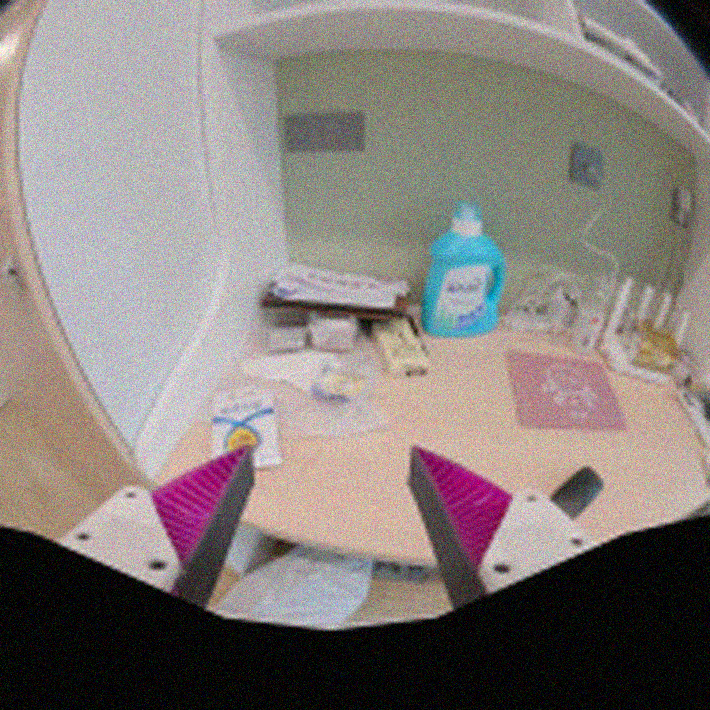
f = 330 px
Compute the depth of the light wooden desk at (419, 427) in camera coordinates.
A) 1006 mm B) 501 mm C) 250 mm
B
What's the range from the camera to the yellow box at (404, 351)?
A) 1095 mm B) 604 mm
B
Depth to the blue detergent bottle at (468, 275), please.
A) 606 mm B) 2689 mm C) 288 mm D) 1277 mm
A
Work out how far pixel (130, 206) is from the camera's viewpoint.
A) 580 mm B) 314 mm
B
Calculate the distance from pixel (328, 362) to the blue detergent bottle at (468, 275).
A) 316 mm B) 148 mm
A
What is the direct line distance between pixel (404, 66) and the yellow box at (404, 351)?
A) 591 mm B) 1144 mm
A
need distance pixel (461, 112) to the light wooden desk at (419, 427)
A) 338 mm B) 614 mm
B
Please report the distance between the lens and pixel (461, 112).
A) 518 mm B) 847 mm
A
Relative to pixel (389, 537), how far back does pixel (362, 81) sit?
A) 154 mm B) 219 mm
A
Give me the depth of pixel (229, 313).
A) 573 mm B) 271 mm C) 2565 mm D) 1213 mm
A
